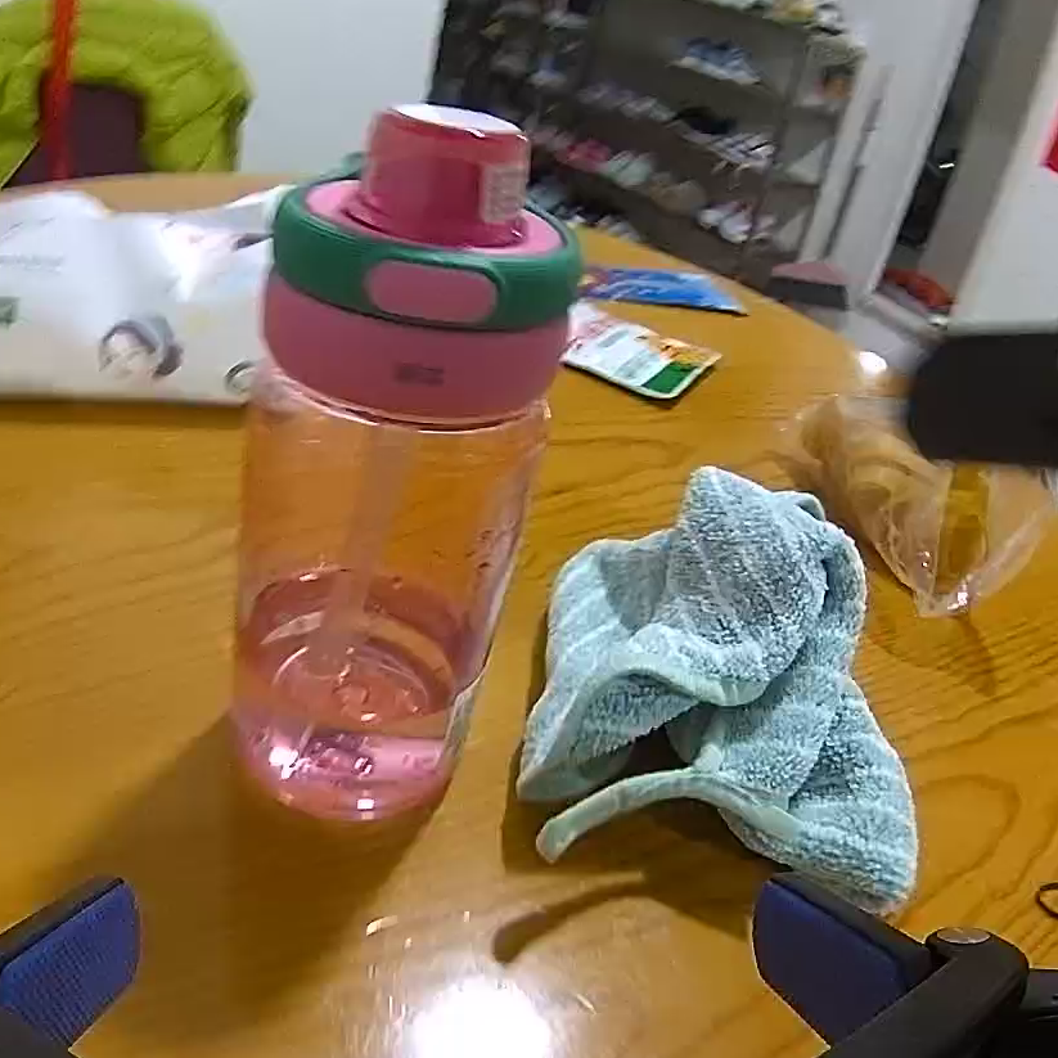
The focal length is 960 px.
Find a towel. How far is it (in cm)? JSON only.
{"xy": [717, 627], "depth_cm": 30.5}
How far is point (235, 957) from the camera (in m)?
0.260
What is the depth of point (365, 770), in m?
0.280
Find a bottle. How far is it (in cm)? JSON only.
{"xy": [418, 297], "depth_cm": 18.0}
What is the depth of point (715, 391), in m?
0.664
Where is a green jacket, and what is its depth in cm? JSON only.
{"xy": [147, 41], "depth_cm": 148.8}
